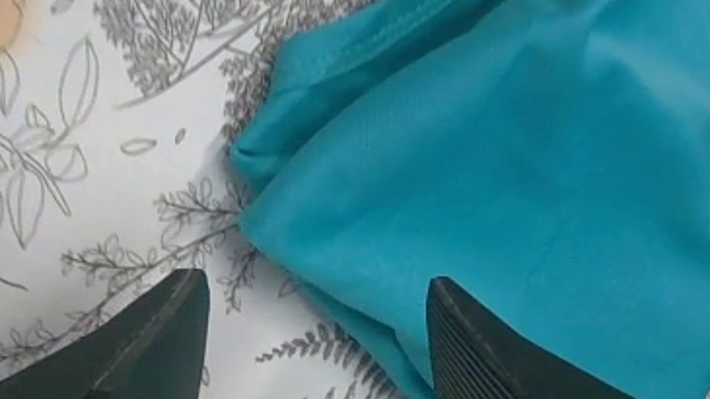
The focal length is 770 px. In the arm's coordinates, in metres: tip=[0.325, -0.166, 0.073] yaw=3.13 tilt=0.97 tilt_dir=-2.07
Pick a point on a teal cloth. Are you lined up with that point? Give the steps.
Teal cloth: pixel (580, 121)
Going straight down, the gripper lands at: (186, 255)
Gap right in the picture: about 0.097 m
Gap up in the picture: about 0.035 m
Picture right, in the arm's axes = (cos(yaw), sin(yaw)) = (cos(3.13), sin(3.13)) = (-1.000, 0.012)
Picture up, in the arm's axes = (-sin(yaw), cos(yaw)) = (-0.012, -1.000)
Move = gap right * picture right + gap up * picture up = 0.097 * (-1.000, 0.012) + 0.035 * (-0.012, -1.000) = (-0.097, -0.034) m
Goal = tip + move = (0.325, -0.166) + (-0.097, -0.034) = (0.228, -0.200) m
Distance to move = sqrt((-0.097)^2 + (-0.034)^2) = 0.103 m
Lined up (within 0.02 m)? 0.103 >= 0.02, so no
